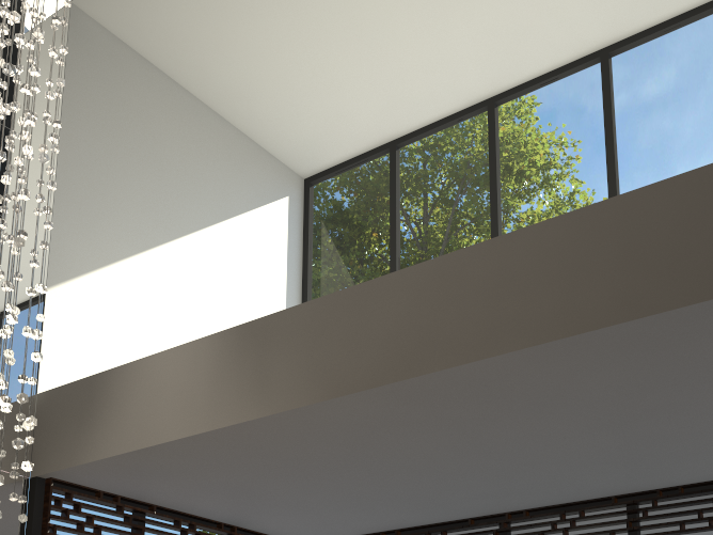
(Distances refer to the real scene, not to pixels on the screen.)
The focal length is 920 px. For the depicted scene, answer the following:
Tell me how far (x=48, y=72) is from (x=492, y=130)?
118 inches

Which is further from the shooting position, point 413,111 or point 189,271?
point 413,111

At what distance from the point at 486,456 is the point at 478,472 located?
30cm

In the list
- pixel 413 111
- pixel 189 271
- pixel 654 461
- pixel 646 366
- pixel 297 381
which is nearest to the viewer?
pixel 646 366

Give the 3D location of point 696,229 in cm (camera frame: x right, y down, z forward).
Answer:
(117, -13, 329)

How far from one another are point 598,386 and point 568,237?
2.16 ft

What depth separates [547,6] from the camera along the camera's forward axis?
21.5 ft

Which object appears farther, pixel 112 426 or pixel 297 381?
pixel 112 426

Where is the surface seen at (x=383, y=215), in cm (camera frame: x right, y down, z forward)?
(21, -38, 756)

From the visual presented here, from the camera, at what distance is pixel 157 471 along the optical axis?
4990 millimetres

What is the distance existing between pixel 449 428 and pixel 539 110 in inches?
132

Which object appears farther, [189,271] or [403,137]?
[403,137]

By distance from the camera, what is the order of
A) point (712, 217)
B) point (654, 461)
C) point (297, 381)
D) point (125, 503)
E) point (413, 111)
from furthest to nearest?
point (413, 111)
point (125, 503)
point (654, 461)
point (297, 381)
point (712, 217)

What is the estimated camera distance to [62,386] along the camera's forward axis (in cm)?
524

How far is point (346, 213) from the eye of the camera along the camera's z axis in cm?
782

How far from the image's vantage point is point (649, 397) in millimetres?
3936

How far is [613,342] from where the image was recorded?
3.45 meters

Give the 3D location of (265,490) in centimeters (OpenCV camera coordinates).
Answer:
(-55, 128, 532)

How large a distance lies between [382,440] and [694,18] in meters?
3.75

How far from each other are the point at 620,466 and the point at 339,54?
358cm

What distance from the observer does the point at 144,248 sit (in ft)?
21.2

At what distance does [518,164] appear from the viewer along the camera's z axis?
6.94 metres

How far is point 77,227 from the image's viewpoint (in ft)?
19.8
